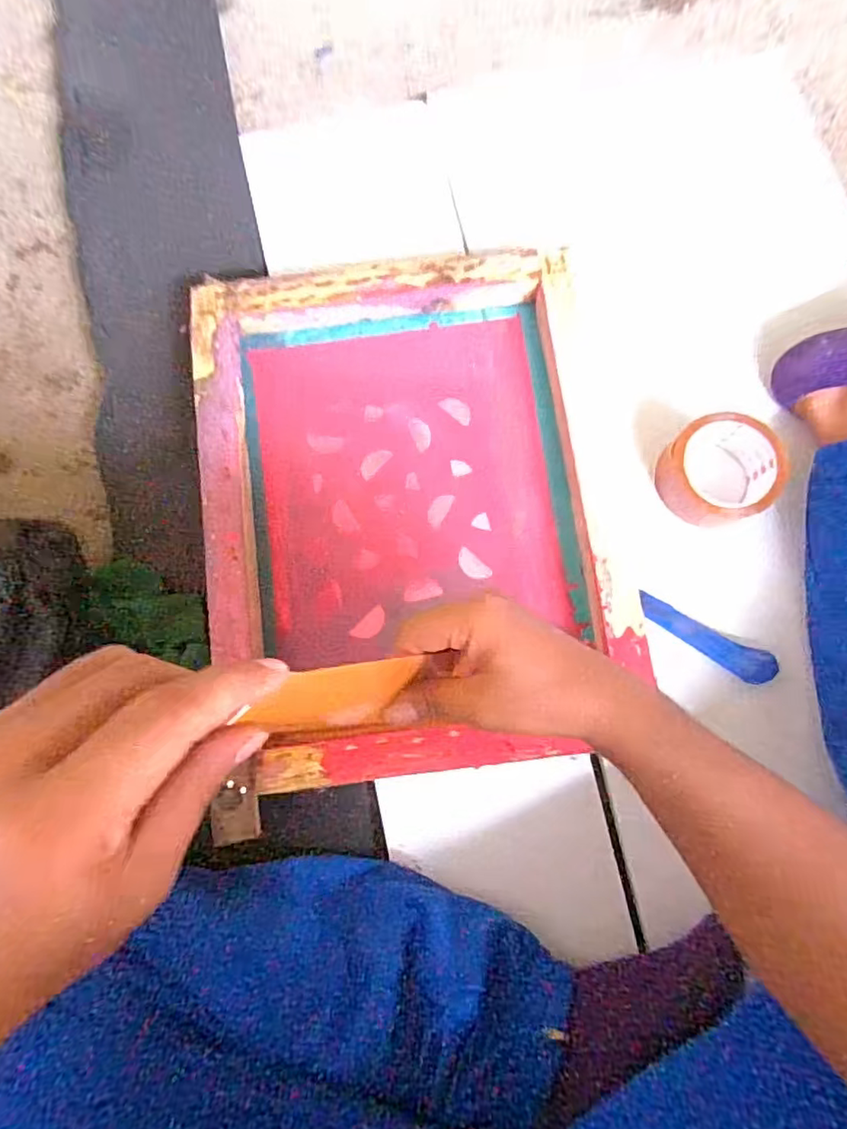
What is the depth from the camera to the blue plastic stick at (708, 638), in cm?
53.7
